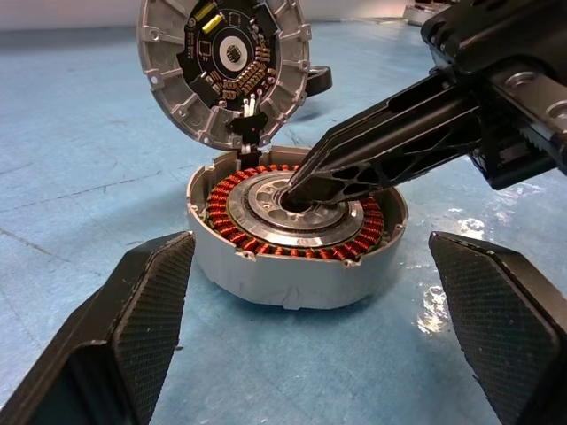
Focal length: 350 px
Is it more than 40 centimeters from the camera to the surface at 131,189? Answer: no
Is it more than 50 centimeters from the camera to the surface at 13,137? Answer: no
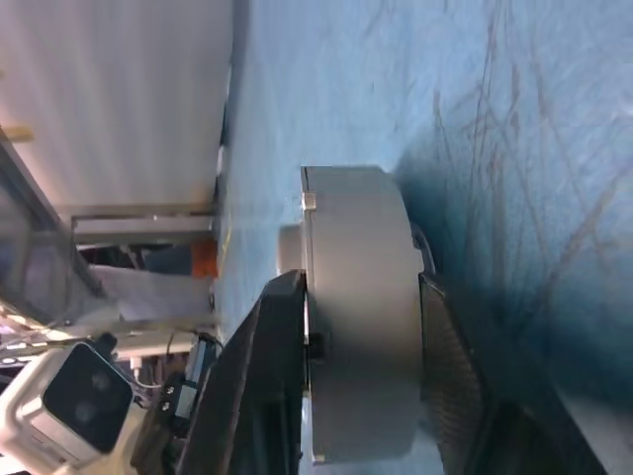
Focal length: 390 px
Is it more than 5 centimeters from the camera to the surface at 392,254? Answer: yes
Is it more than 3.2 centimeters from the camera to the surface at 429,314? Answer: yes
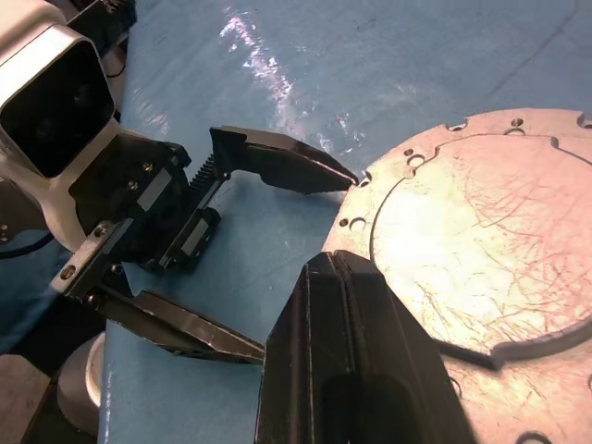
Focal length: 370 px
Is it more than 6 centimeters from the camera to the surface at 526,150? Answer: yes
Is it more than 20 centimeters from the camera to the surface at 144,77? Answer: yes
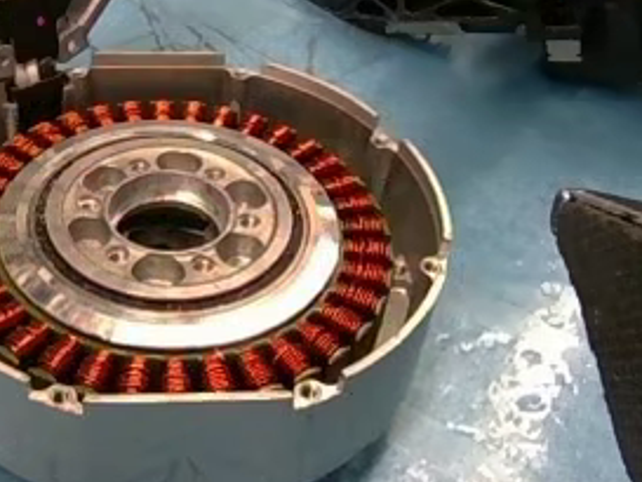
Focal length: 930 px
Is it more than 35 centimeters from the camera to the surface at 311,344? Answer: no
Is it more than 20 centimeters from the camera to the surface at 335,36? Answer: yes
